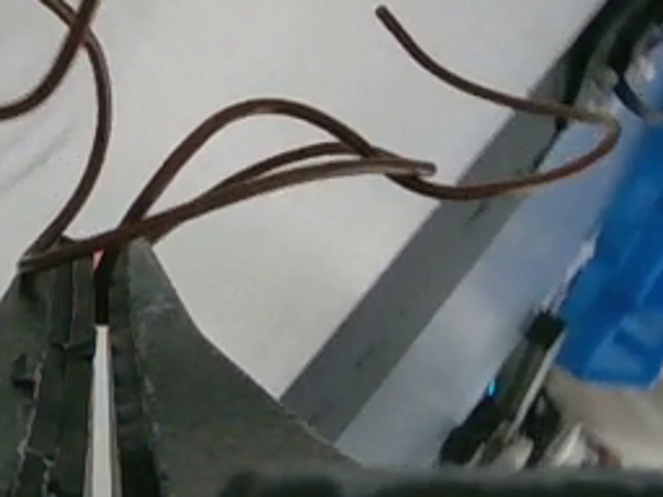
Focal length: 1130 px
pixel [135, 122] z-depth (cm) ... 19.1
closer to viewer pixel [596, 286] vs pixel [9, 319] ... pixel [9, 319]
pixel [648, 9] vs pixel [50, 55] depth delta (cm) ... 38.4
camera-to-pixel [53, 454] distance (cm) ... 7.9
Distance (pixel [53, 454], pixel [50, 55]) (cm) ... 9.1
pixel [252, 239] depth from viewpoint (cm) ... 27.6
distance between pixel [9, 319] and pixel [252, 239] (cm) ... 16.9
